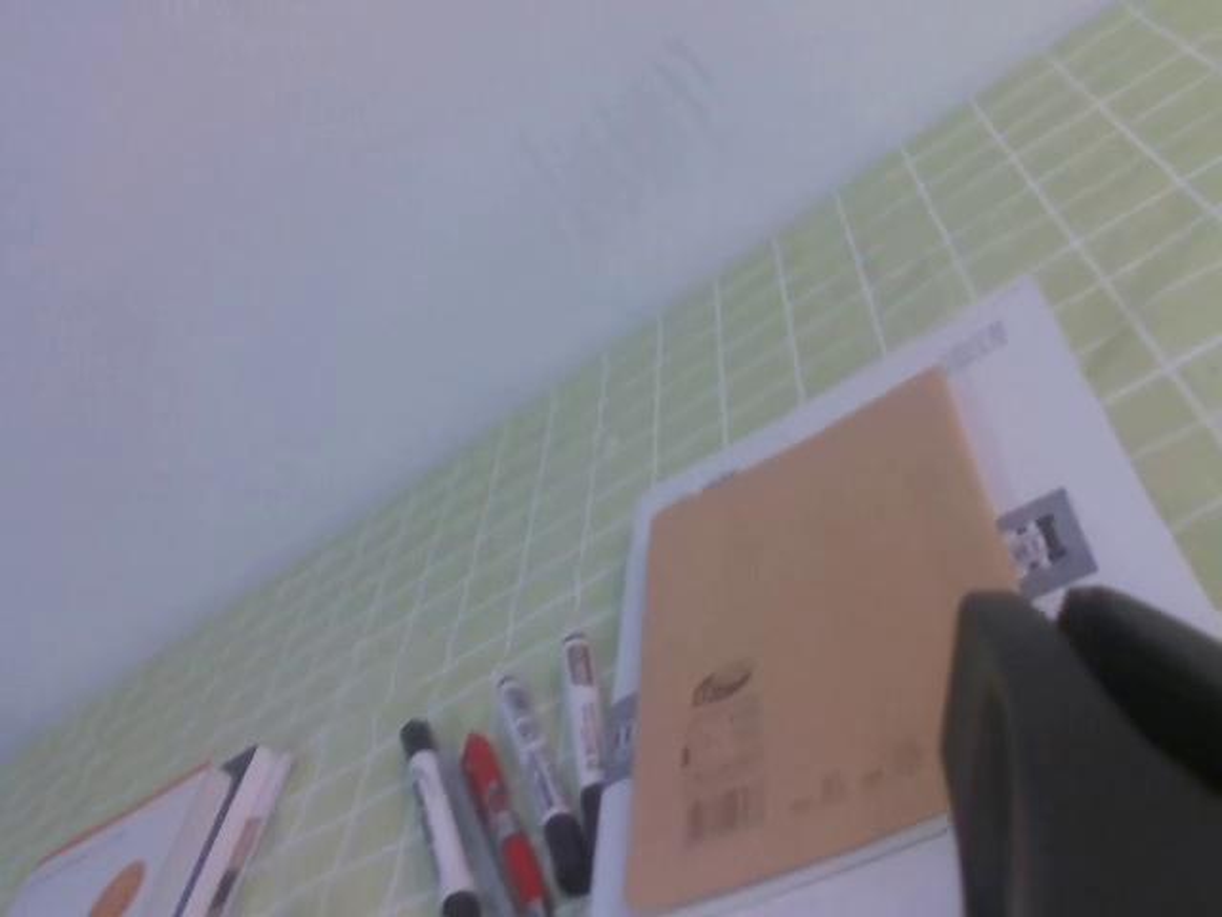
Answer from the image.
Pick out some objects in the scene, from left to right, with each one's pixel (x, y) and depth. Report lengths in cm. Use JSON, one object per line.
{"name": "book", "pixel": [142, 860], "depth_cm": 60.6}
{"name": "book", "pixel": [254, 822], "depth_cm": 63.8}
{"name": "book", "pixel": [256, 768], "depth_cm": 66.5}
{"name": "white marker", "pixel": [455, 879], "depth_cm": 45.9}
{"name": "red marker", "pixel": [482, 767], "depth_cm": 51.2}
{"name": "white marker", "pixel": [571, 862], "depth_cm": 43.0}
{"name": "white marker", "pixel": [583, 702], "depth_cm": 49.6}
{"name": "brown cardboard box", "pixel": [800, 608], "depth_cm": 41.0}
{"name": "white board", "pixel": [1037, 432], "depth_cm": 40.8}

